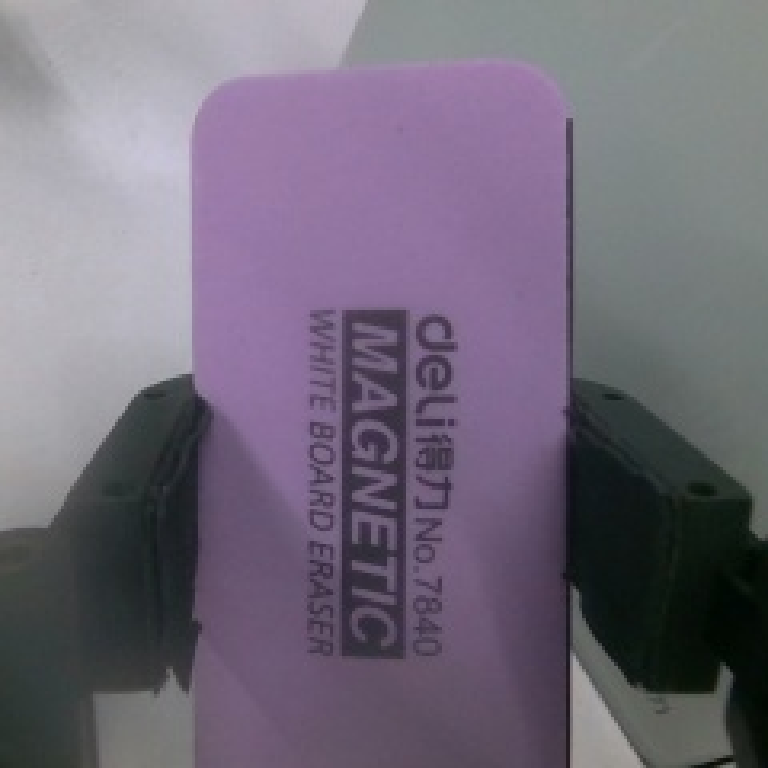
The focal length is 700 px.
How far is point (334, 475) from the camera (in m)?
0.09
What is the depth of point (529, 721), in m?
0.09
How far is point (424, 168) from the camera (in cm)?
8.7
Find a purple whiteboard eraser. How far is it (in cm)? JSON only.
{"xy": [382, 174], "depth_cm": 8.8}
